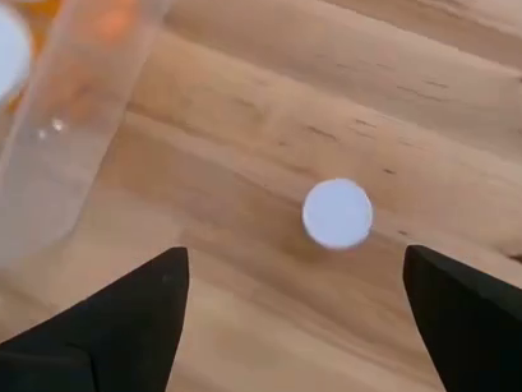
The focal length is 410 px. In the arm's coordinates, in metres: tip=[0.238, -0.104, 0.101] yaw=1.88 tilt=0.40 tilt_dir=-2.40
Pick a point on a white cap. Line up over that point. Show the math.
White cap: at (337, 210)
Where the gripper would land: (314, 237)
Error right in the picture ~ 0.009 m
Error up in the picture ~ 0.011 m
Picture right, in the arm's axes = (cos(yaw), sin(yaw)) = (cos(1.88), sin(1.88)) = (-0.304, 0.953)
Picture up, in the arm's axes = (-sin(yaw), cos(yaw)) = (-0.953, -0.304)
Move = error right * picture right + error up * picture up = 0.009 * (-0.304, 0.953) + 0.011 * (-0.953, -0.304) = (-0.013, 0.005) m
New position = tip + move = (0.238, -0.104) + (-0.013, 0.005) = (0.225, -0.099) m
Distance to move = sqrt((-0.013)**2 + 0.005**2) = 0.014 m
Lined up before moving (within 0.02 m)? 0.014 < 0.02, so yes
